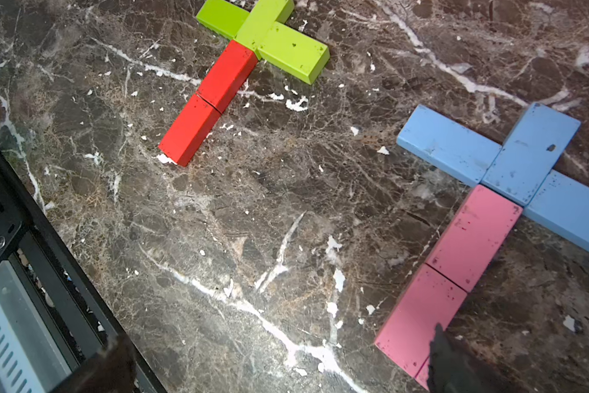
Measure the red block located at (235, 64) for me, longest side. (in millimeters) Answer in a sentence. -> The longest measurement of the red block located at (235, 64) is around 61 millimeters.
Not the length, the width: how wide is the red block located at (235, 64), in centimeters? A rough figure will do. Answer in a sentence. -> The estimated width of the red block located at (235, 64) is 3 centimeters.
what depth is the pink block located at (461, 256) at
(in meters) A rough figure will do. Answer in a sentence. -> From the lens, the pink block located at (461, 256) is about 0.19 meters away.
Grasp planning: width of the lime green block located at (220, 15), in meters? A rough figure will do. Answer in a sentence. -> The true width of the lime green block located at (220, 15) is 0.03 meters.
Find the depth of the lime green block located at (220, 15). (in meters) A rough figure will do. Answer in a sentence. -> The camera is separated from the lime green block located at (220, 15) by 0.30 meters.
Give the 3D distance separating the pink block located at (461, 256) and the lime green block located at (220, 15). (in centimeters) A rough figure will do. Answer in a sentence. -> The distance separating the pink block located at (461, 256) and the lime green block located at (220, 15) is roughly 29 centimeters.
